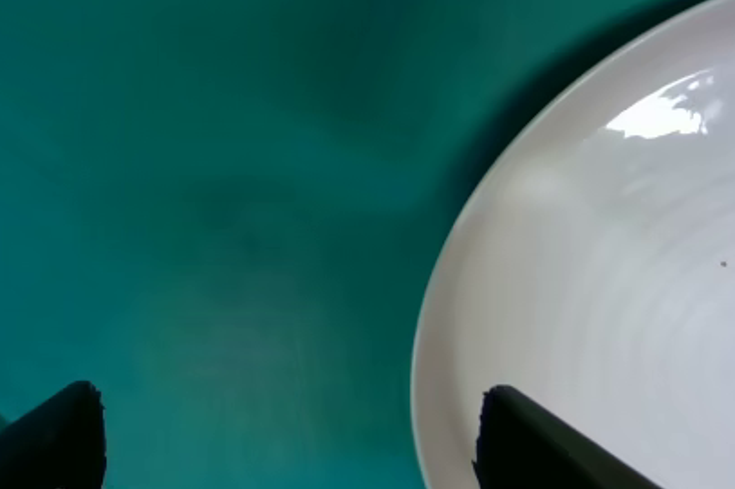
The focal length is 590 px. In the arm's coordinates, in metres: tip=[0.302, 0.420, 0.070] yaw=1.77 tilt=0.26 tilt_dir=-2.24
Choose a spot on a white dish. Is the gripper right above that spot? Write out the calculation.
White dish: pixel (649, 291)
Spot straight below the gripper: (333, 270)
Gap right in the picture ≈ 0.081 m
Gap up in the picture ≈ 0.001 m
Picture right, in the arm's axes = (cos(yaw), sin(yaw)) = (cos(1.77), sin(1.77)) = (-0.198, 0.980)
Picture up, in the arm's axes = (-sin(yaw), cos(yaw)) = (-0.980, -0.198)
Move = gap right × picture right + gap up × picture up = 0.081 × (-0.198, 0.980) + 0.001 × (-0.980, -0.198) = (-0.017, 0.079) m
Goal = tip + move = (0.302, 0.420) + (-0.017, 0.079) = (0.285, 0.499) m
Distance to move = √((-0.017)² + 0.079²) = 0.081 m
Lined up (within 0.02 m)? 0.081 ≥ 0.02, so no
